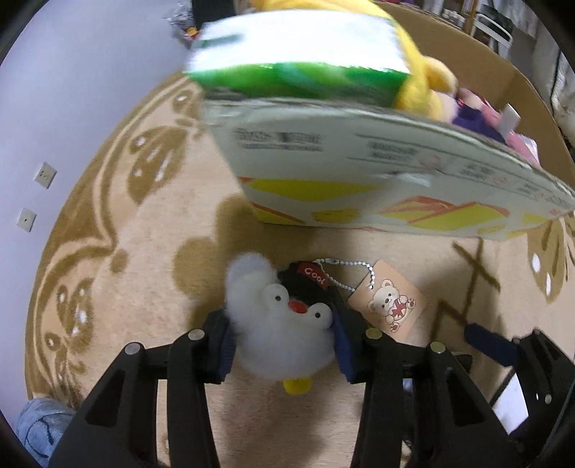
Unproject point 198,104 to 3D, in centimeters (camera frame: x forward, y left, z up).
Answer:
(21.0, 9.9, 15.0)

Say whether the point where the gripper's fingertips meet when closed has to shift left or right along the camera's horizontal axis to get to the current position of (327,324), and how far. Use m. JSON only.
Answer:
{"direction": "right", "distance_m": 0.019}

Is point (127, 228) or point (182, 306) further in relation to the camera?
point (127, 228)

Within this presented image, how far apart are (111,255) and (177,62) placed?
1.252 feet

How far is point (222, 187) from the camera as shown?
16.3 centimetres

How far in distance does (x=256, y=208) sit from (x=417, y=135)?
94 millimetres

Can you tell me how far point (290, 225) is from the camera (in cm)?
15.1

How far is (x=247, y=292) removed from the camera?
95 mm

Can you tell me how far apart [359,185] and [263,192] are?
1.71 inches

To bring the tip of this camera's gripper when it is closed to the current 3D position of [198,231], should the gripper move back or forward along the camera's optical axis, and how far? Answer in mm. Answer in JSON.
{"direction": "forward", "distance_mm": 22}

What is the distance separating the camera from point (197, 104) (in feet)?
0.688

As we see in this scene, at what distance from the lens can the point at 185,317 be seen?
0.132 metres

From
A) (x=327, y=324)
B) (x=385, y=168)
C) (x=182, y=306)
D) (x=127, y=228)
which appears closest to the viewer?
(x=385, y=168)

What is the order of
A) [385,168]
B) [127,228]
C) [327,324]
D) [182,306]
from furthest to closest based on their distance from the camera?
[127,228] → [182,306] → [327,324] → [385,168]

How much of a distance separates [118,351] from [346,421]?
7.13 inches

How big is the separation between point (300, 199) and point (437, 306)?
0.413 feet

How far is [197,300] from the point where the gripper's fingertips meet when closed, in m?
0.059

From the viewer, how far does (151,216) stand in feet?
0.528

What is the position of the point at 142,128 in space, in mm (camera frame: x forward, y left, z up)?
(210, 175, 131)

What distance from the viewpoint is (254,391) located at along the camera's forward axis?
11.7 centimetres

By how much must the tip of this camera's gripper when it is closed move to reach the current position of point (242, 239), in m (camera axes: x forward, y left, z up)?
(0.019, 0.028, 0.032)

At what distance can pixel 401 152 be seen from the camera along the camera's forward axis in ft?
0.194

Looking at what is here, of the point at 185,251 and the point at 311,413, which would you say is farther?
the point at 185,251

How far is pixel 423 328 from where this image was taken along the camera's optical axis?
0.405ft

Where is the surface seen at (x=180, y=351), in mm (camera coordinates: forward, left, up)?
(63, 36, -40)

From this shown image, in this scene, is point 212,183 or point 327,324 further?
point 212,183

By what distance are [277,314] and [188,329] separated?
0.257 ft
